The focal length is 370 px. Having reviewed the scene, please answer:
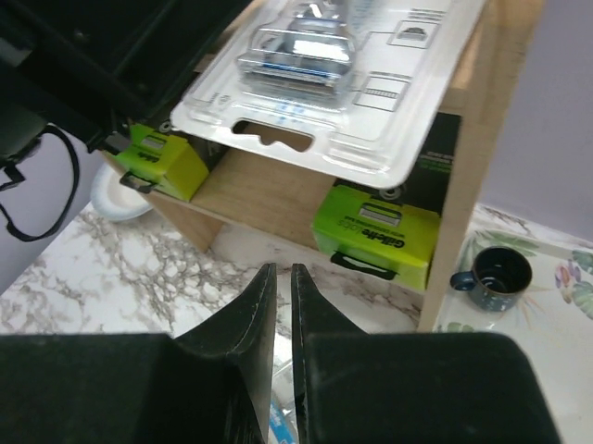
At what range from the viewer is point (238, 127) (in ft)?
0.49

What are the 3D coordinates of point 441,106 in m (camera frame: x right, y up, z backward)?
(0.056, 0.046, -0.141)

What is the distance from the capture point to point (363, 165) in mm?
123

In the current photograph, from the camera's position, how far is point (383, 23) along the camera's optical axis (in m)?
0.15

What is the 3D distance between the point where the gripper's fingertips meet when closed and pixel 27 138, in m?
0.12

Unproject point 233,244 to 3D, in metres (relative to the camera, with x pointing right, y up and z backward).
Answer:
(-0.115, -0.036, -0.634)

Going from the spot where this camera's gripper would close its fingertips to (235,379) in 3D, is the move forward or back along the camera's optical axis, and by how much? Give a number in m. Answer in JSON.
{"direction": "back", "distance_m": 0.082}

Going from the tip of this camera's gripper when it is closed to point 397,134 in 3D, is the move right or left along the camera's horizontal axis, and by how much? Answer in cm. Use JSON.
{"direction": "right", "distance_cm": 4.0}

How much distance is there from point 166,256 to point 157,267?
2.5 centimetres

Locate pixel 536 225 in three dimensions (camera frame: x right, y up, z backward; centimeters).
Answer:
(35.0, -0.2, -53.2)

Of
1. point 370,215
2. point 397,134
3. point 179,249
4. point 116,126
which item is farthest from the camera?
point 179,249

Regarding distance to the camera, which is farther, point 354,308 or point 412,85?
point 354,308

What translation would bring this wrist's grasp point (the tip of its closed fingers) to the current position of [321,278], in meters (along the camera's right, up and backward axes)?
(0.040, -0.066, -0.418)

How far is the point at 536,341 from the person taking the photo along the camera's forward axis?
451 mm

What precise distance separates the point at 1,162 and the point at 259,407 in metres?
0.16

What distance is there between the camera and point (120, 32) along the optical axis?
0.15 metres

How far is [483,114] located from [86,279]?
72.0 cm

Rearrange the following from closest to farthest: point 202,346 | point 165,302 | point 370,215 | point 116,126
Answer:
1. point 202,346
2. point 116,126
3. point 370,215
4. point 165,302

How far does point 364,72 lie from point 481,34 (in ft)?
0.14

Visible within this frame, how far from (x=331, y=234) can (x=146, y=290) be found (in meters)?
0.45

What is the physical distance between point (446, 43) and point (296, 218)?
24.9 centimetres

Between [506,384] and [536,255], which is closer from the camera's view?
[506,384]

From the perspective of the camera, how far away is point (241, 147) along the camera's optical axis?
5.53 inches

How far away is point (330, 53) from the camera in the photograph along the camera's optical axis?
0.15 meters

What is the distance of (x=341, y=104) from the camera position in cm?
13.8

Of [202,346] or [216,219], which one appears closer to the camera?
[202,346]

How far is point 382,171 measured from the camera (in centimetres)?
12.0
